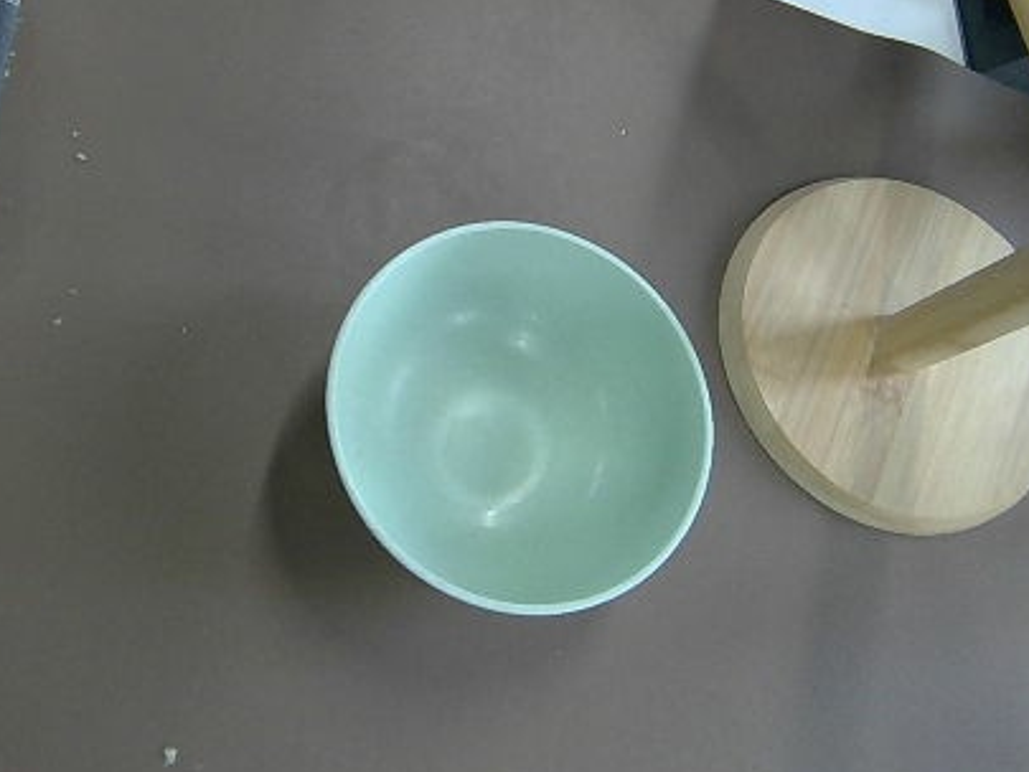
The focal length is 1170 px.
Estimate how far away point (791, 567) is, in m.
0.451
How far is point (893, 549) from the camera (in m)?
0.461
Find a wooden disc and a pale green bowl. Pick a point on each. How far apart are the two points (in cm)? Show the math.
Wooden disc: pixel (928, 453), depth ≈ 46.5 cm
Pale green bowl: pixel (514, 389), depth ≈ 44.4 cm
Difference across the image ≈ 16.9 cm
Depth difference = 46.5 - 44.4 = 2.1 cm
Total distance = √(difference across the image² + depth difference²) = √(16.9² + 2.1²) = 17.0 cm
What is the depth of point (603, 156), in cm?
50.2
